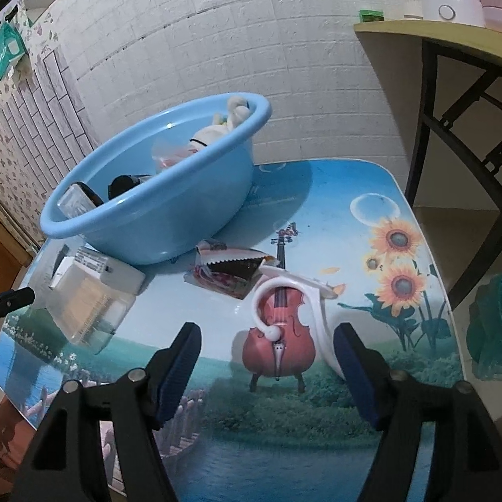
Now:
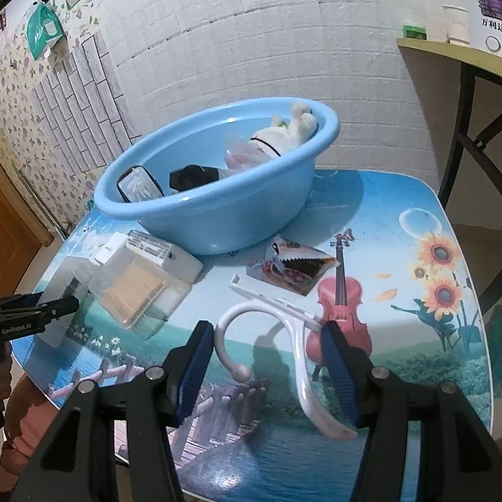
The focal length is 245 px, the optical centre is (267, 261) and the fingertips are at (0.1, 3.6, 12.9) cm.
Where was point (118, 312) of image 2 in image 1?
[73, 328]
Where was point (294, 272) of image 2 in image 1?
[223, 276]
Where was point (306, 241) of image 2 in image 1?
[244, 240]
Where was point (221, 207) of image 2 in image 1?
[148, 212]
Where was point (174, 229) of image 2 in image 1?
[111, 241]
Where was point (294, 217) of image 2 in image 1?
[233, 216]
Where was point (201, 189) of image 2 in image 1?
[122, 197]
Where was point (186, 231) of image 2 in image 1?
[122, 242]
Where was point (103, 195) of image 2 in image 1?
[46, 216]
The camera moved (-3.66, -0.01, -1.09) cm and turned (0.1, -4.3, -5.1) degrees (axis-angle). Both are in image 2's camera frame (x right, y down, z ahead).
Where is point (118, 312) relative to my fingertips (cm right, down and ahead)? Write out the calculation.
Same point in image 1: (73, 328)
Lens distortion: too large to triangulate
Estimated depth ≈ 19.6 cm
Right of the camera ≈ -14.0 cm
Down from the camera ≈ 4.8 cm
Offset = (right, down, depth) - fingertips = (-14.0, 4.8, 19.6) - (0.1, 3.6, 12.9) = (-14.1, 1.2, 6.7) cm
If I closed now, would that point be between the fingertips? no
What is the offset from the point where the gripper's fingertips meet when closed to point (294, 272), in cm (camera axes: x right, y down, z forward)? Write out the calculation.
Same point in image 1: (223, 276)
Lens distortion: small
With the camera's turn undone = (223, 276) rotated by (-0.1, 4.3, 5.1) degrees = (241, 273)
Shift in x = 241 - 294 = -53 px
Pixels from centre = 241 - 267 = -26 px
Depth = (focal length × move right - pixels from centre × move ahead) / shift = (245 × (-3.66) - (-26) × (-1.09)) / (-53) = (-896.7 - 28.34) / (-53) = -925.04 / (-53) = 17.5 cm
Right of the camera = (x - centre x) × depth / focal length = (294 - 267) × 17.5 / 245 = 1.9 cm
Down from the camera = (y - centre y) × depth / focal length = (272 - 261) × 17.5 / 245 = 0.8 cm
Offset = (right, down, depth) - fingertips = (1.9, 0.8, 17.5) - (0.1, 3.6, 12.9) = (1.8, -2.8, 4.6) cm
If I closed now, would that point be between the fingertips? no
